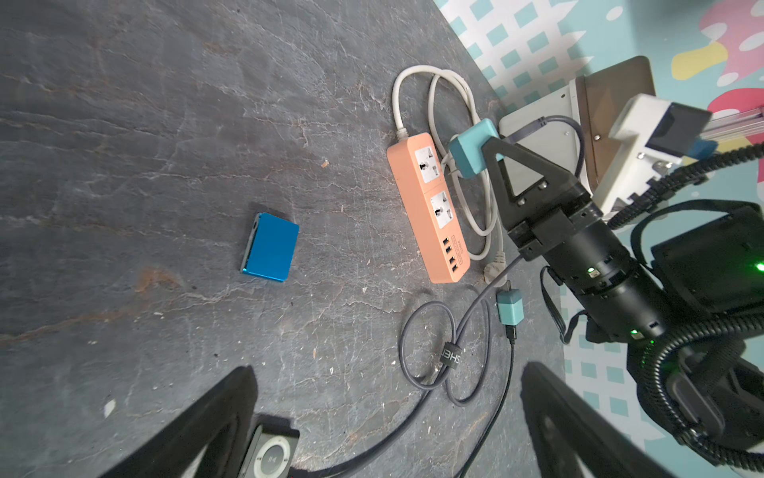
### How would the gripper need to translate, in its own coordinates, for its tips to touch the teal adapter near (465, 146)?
right: 7.8 centimeters, then up: 4.0 centimeters, then forward: 20.3 centimeters

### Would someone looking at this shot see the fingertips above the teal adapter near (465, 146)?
no

